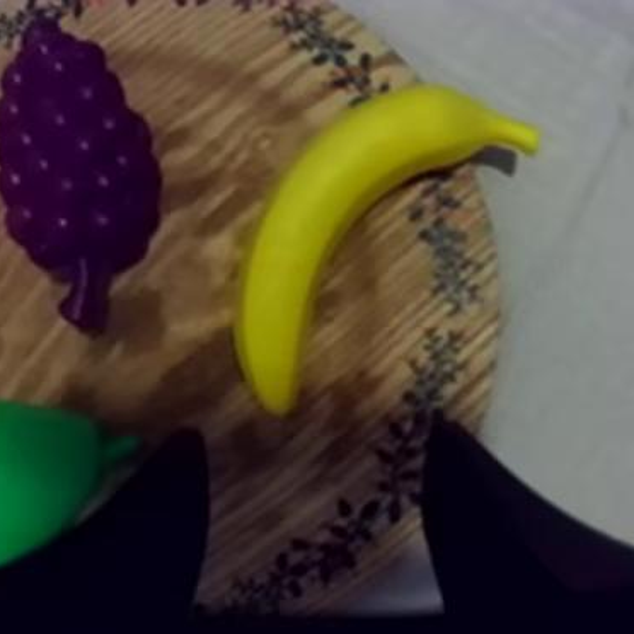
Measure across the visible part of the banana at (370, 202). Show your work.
Actual span: about 13.8 cm
Edge pixels: (236, 344), (468, 99)
Apparent span = sqrt((468 - 236)^2 + (344 - 99)^2) = 337 px
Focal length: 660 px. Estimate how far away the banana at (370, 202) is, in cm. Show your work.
Distance from the camera = focal length * actual span / apparent span = 660 * 13.8 / 337 = 27.0 cm
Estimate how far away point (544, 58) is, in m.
0.290
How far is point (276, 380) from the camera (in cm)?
25.9
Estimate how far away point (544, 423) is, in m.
0.275
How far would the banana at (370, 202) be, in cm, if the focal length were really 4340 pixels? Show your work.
Distance from the camera = focal length * actual span / apparent span = 4340 * 13.8 / 337 = 177.7 cm
